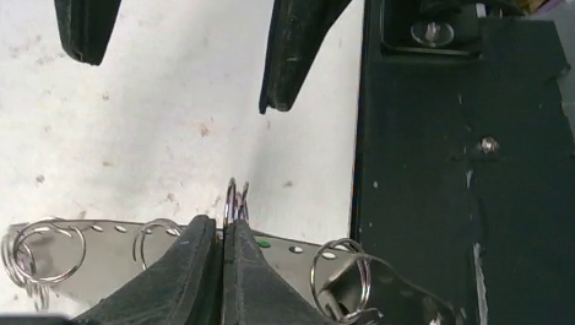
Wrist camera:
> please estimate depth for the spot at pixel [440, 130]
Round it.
roughly 14 inches
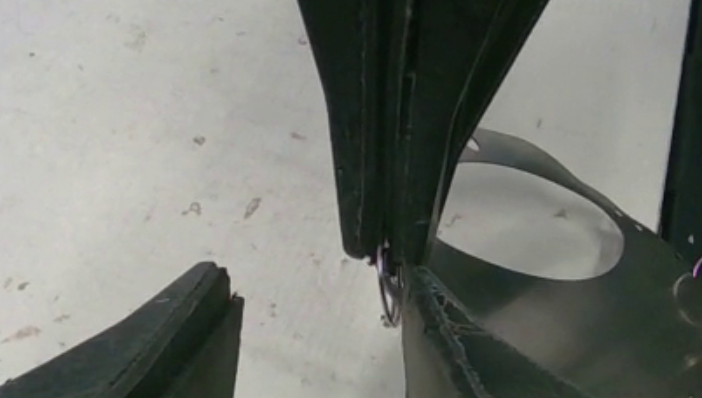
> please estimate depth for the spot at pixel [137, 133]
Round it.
roughly 13 inches
